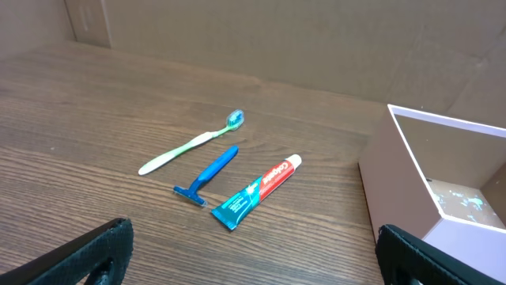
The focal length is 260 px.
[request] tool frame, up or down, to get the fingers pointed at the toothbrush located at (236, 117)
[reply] down
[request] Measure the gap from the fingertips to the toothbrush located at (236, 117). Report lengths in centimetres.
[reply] about 33.1 centimetres
